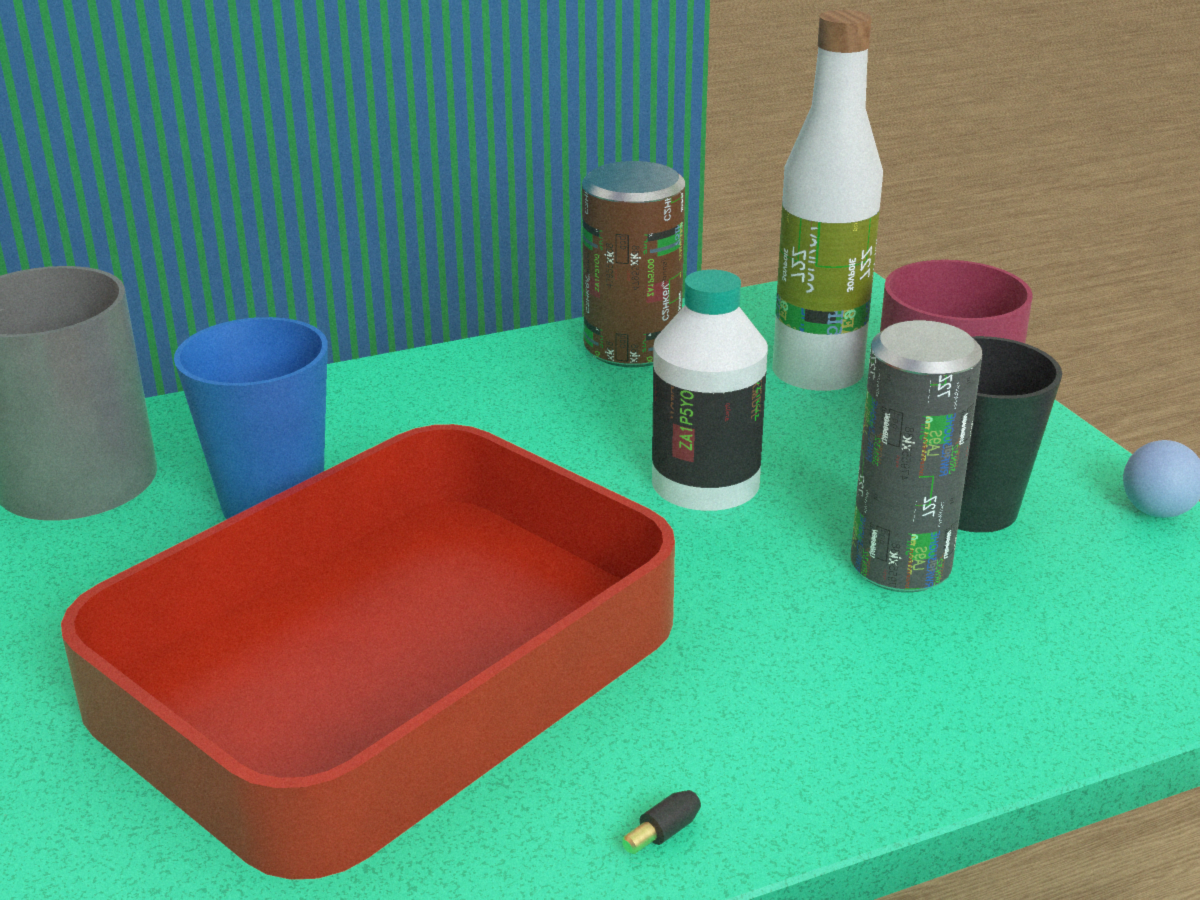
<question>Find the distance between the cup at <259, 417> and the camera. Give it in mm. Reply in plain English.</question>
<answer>The camera is 776 mm from the cup at <259, 417>.</answer>
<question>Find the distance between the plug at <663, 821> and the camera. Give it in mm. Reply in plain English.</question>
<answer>The camera is 614 mm from the plug at <663, 821>.</answer>
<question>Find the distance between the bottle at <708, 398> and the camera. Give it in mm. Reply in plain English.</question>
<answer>The camera is 802 mm from the bottle at <708, 398>.</answer>
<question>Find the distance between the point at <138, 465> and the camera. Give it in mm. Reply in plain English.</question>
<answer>The camera is 850 mm from the point at <138, 465>.</answer>
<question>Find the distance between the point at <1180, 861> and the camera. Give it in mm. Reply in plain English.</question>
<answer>The camera is 1533 mm from the point at <1180, 861>.</answer>
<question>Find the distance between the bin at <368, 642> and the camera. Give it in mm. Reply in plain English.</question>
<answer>The camera is 733 mm from the bin at <368, 642>.</answer>
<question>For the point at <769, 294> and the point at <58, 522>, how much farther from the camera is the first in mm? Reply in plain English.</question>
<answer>Just about 254 mm.</answer>
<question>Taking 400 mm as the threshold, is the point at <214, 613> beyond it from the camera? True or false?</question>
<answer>True</answer>
